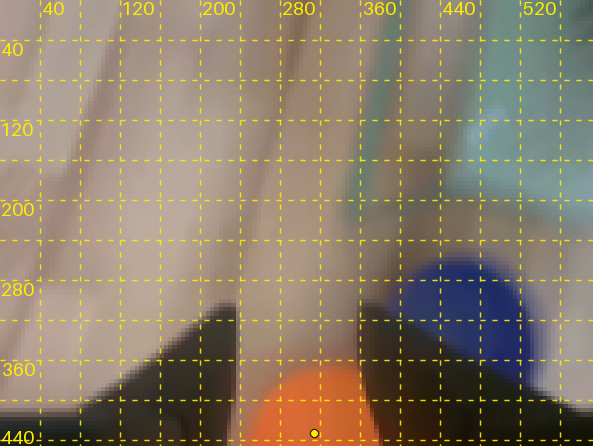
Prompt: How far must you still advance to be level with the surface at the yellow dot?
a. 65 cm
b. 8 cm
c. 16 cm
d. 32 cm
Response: c. 16 cm

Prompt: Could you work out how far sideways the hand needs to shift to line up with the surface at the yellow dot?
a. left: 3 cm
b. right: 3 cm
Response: b. right: 3 cm

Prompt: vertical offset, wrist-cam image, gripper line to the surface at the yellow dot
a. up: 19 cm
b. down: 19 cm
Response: b. down: 19 cm

